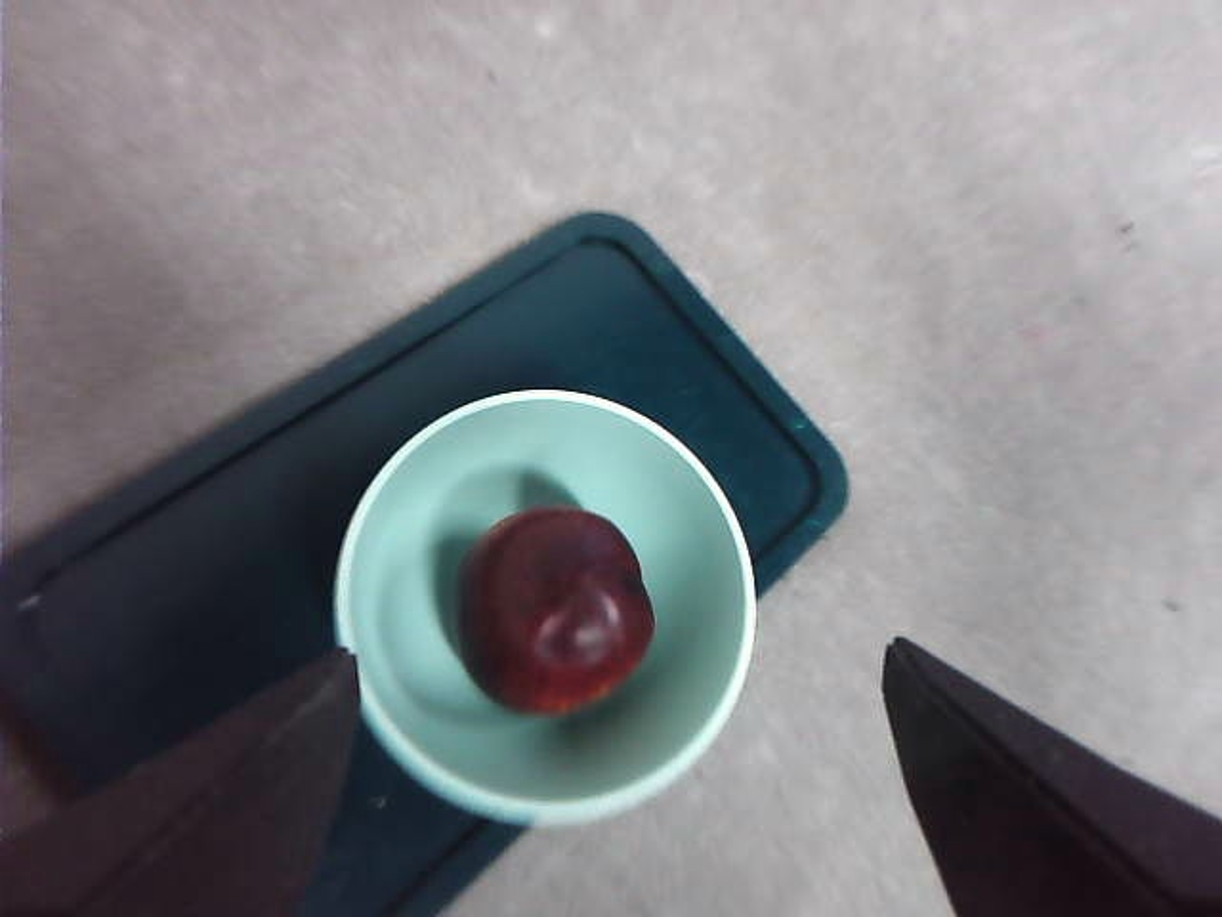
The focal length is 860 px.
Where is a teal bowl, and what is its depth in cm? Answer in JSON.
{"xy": [407, 520], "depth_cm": 27.3}
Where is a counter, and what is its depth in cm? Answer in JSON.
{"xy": [991, 268], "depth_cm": 41.8}
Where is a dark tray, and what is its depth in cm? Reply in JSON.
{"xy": [182, 564], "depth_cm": 27.7}
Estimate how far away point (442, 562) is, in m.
0.299
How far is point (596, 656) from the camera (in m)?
0.245
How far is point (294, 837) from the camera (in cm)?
10.4
